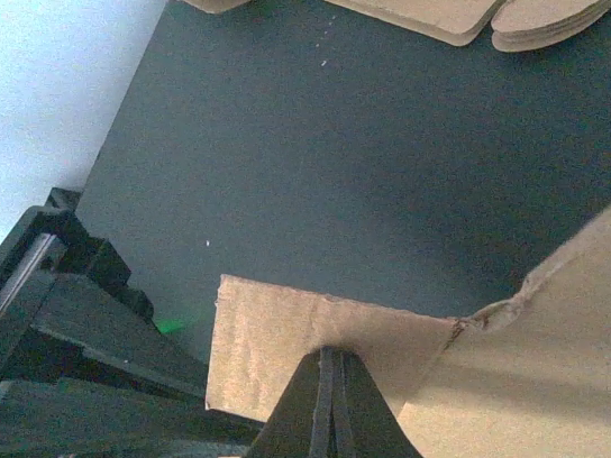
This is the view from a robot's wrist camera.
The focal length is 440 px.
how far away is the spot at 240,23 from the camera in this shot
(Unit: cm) around 44.7 centimetres
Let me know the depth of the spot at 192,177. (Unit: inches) around 18.1 inches
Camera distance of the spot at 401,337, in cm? around 8.9 centimetres
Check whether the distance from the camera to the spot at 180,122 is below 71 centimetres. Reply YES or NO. YES
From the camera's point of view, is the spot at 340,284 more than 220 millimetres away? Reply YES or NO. YES
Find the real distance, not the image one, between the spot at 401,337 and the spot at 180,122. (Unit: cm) around 44.8 centimetres
